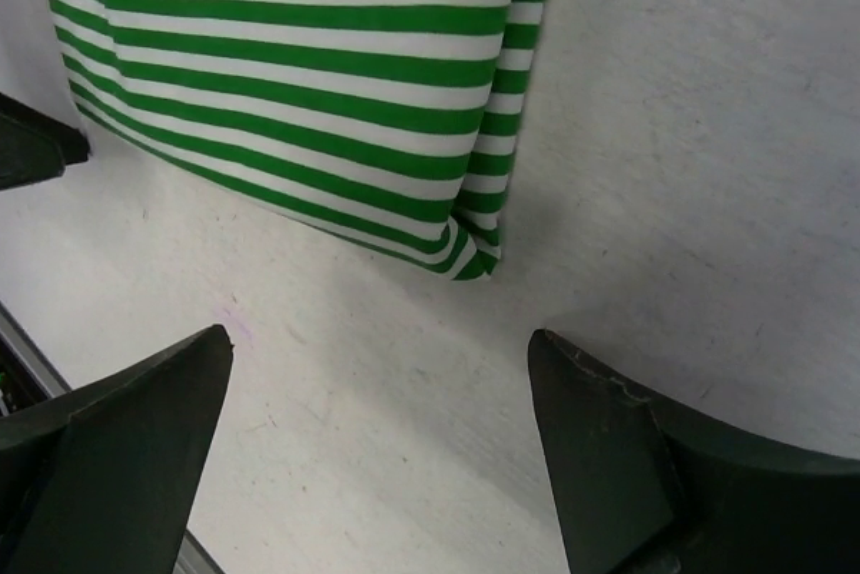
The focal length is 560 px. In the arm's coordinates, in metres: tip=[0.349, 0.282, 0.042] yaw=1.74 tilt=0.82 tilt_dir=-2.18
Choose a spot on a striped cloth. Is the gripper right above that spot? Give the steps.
Striped cloth: at (334, 72)
Spot straight below the gripper: (435, 312)
Offset right in the image ≈ -0.014 m
Offset up in the image ≈ 0.067 m
Image right, in the arm's axes = (cos(yaw), sin(yaw)) = (cos(1.74), sin(1.74)) = (-0.168, 0.986)
Image up, in the arm's axes = (-sin(yaw), cos(yaw)) = (-0.986, -0.168)
Move = offset right · image right + offset up · image up = -0.014 · (-0.168, 0.986) + 0.067 · (-0.986, -0.168) = (-0.064, -0.025) m
New position = tip + move = (0.349, 0.282) + (-0.064, -0.025) = (0.285, 0.257) m
Distance to move = √((-0.064)² + (-0.025)²) = 0.069 m
Lined up (within 0.02 m)? 0.069 ≥ 0.02, so no
